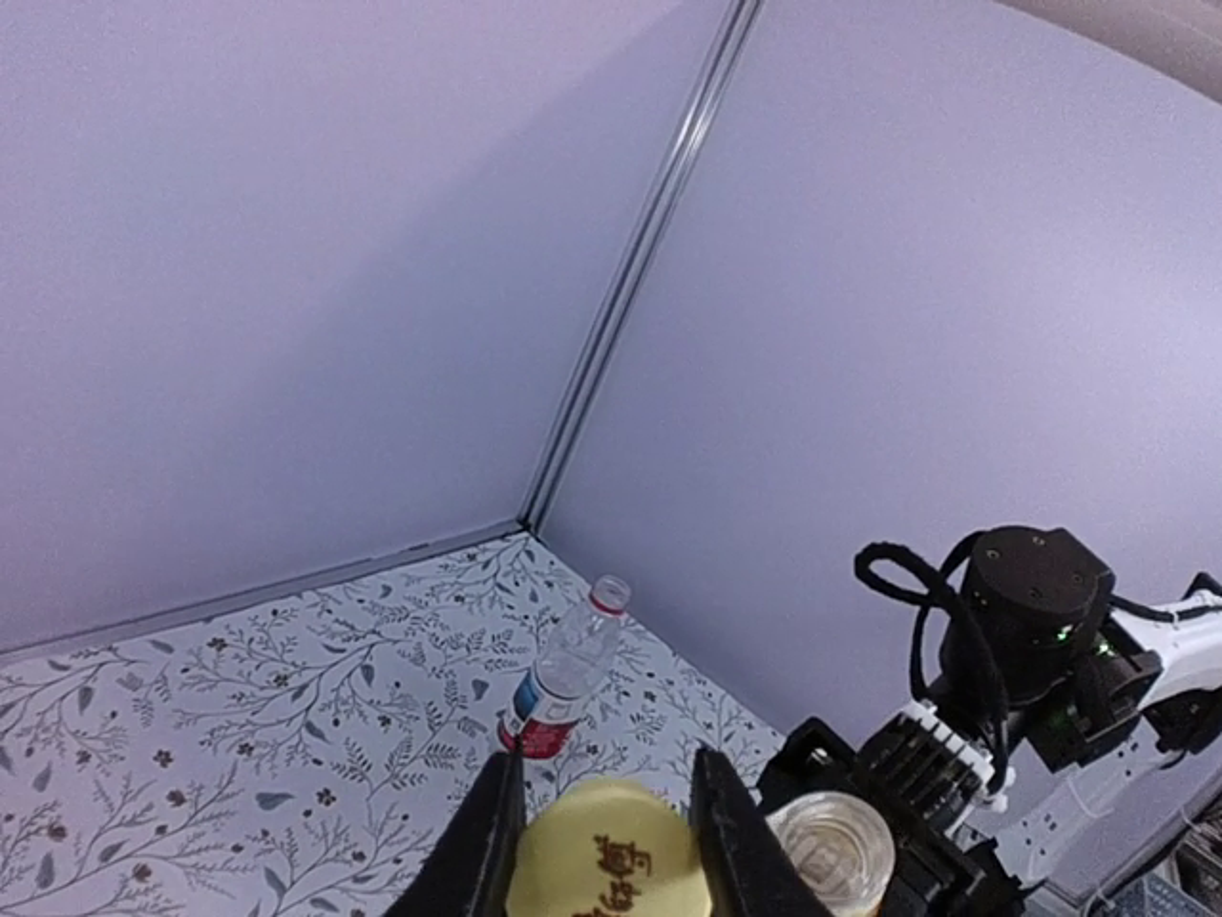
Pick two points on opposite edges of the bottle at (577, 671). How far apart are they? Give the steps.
Actual size ≈ 5.4 cm
Endpoints: (543, 651), (599, 685)
Size in pixels = √((599 − 543)² + (685 − 651)²) = 66 px
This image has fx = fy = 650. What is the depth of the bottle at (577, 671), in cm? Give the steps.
Distance from the camera = focal length × actual size / size in pixels = 650 × 5.4 / 66 = 53.2 cm
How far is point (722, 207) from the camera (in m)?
0.800
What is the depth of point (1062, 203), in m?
0.562
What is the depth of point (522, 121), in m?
0.599
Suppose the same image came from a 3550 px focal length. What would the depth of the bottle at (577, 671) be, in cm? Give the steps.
Distance from the camera = focal length × actual size / size in pixels = 3550 × 5.4 / 66 = 290.5 cm
